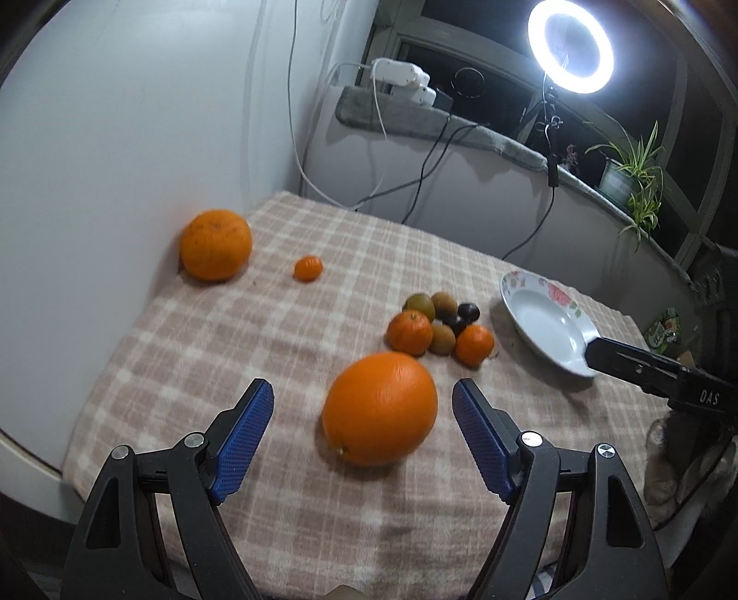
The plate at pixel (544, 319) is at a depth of 328 millimetres.
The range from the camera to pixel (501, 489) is 62 millimetres.
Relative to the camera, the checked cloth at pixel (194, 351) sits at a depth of 186 millimetres.
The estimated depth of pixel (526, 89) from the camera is 835 millimetres.
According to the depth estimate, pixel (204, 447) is 66 millimetres from the camera.
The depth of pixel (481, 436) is 83 millimetres.
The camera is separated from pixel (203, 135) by 202 millimetres.
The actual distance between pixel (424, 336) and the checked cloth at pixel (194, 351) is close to 183 millimetres.
